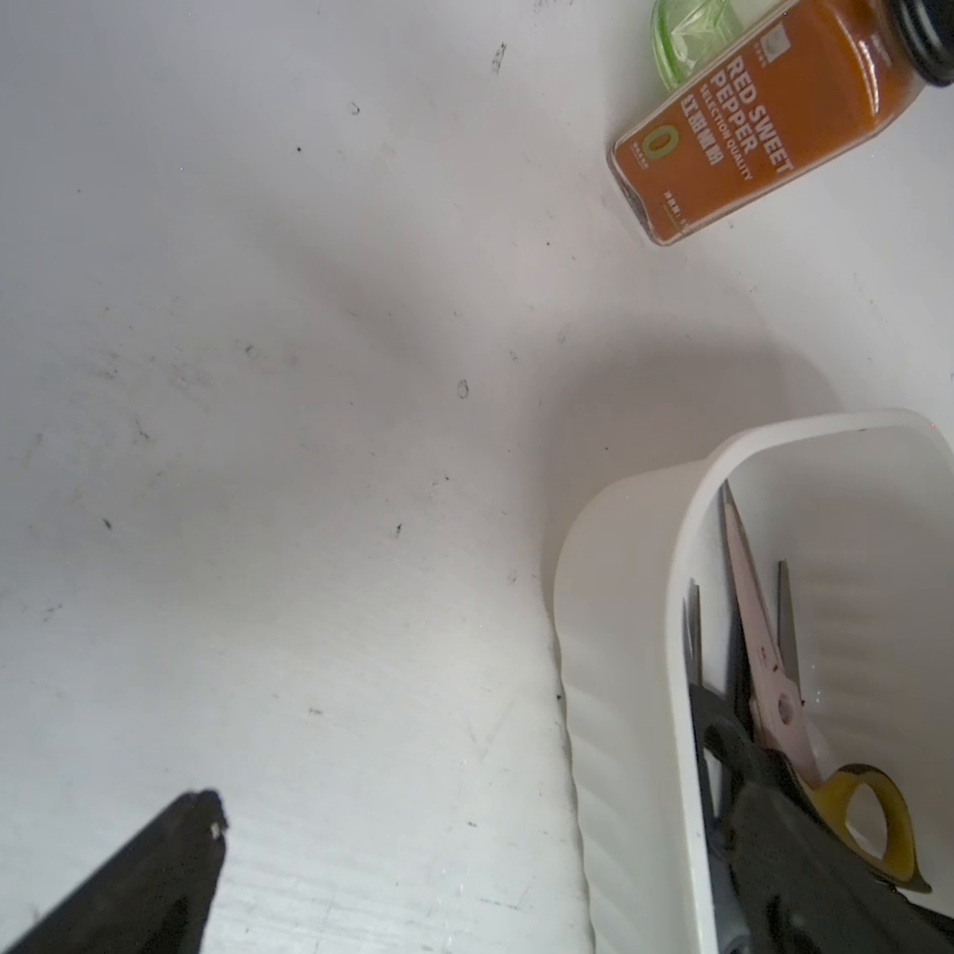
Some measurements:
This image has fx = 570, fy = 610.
lens-to-orange spice bottle located at (829, 68) distance:
6.1 inches
in-plane offset from the tool axis to the orange spice bottle located at (829, 68):
right 3.7 inches, up 4.5 inches
